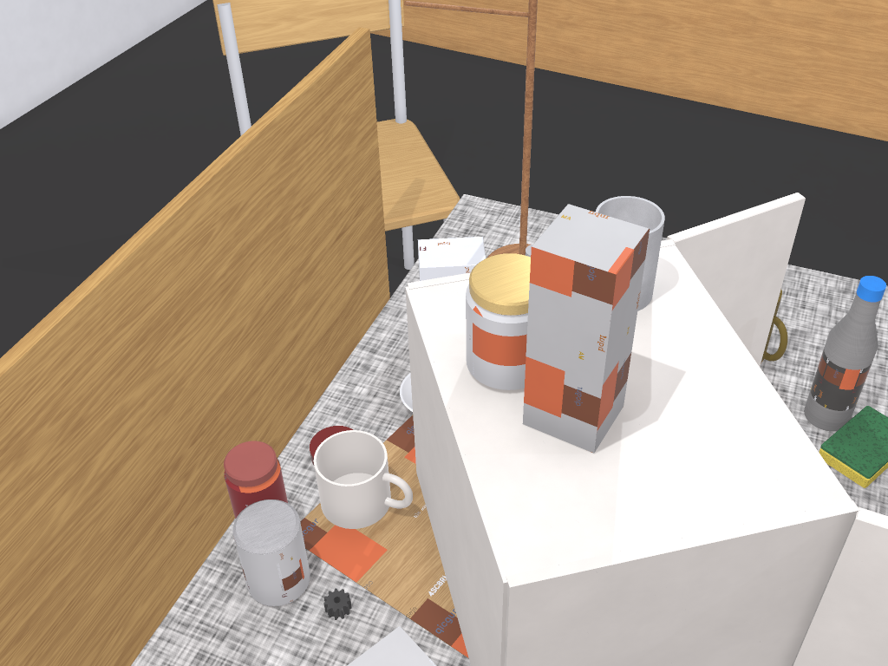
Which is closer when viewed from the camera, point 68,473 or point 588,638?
point 588,638

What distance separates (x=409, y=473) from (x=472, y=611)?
0.310 m

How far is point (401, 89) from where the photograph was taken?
2359 millimetres

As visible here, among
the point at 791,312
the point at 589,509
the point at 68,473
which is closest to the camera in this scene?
the point at 589,509

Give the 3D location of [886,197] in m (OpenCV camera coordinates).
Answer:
(1.331, -0.408, 2.939)

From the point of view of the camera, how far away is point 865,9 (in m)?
2.959

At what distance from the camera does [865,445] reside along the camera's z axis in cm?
125.7

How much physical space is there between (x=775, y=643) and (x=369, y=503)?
0.482 meters

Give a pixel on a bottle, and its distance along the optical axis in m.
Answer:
(845, 360), 1.226 m

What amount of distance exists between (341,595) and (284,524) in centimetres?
11.3

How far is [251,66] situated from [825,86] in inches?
79.72

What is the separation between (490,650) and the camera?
911 mm

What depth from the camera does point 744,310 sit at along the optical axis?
1.259 m

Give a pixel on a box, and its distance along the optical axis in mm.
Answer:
(582, 323), 791 mm

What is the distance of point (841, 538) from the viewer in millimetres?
850

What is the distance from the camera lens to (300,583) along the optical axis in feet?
3.674

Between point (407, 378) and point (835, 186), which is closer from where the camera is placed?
point (407, 378)

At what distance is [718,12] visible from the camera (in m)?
3.167

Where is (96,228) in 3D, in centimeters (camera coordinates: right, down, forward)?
(-103.2, -31.0, 290.3)
